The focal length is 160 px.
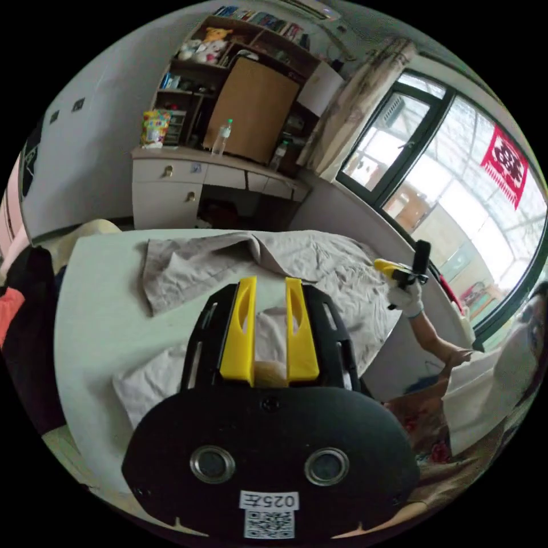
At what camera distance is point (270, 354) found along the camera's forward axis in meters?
0.23

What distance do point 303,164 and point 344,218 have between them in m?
0.59

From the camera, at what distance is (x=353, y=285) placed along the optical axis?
1.553ft

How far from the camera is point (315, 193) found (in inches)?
49.54

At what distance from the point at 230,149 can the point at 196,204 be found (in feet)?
1.46

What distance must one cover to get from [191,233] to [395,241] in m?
1.10

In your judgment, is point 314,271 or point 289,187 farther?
point 289,187

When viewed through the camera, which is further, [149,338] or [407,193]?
[407,193]

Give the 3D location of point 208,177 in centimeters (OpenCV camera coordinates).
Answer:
(-40.2, -60.2, 79.3)

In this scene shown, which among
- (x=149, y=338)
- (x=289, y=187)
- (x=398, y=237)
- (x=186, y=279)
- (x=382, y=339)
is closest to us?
(x=149, y=338)

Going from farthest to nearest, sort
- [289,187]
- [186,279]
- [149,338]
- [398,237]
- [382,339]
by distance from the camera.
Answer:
1. [289,187]
2. [398,237]
3. [382,339]
4. [186,279]
5. [149,338]

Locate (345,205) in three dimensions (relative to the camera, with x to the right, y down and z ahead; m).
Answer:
(0.523, -0.554, 1.083)

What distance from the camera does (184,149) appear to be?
683 mm

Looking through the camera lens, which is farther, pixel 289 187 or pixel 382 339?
pixel 289 187

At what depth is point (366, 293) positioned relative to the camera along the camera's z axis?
486 millimetres

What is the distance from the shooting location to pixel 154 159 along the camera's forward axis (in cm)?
53.2

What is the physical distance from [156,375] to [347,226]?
1.28 meters

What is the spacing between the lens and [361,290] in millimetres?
480

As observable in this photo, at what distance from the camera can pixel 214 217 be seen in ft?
4.57

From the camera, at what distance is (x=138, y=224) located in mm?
752

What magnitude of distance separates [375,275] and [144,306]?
723 millimetres

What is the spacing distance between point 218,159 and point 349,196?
3.056 feet

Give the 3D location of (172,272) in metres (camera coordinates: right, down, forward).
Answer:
(-0.168, -0.010, 0.229)
